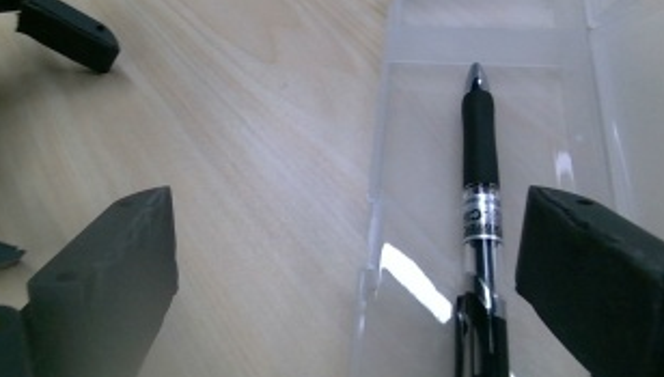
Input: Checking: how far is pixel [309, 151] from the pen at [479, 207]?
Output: About 6.6cm.
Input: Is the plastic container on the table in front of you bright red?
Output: No, it's clear.
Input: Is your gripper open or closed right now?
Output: Open
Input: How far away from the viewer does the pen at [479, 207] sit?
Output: About 15.3cm from the camera.
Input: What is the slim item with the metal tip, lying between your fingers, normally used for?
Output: Writing
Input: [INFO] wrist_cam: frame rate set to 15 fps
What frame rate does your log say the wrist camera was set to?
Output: The log says the wrist camera was set to 15 fps.
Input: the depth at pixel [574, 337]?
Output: Approximately 8.4cm.
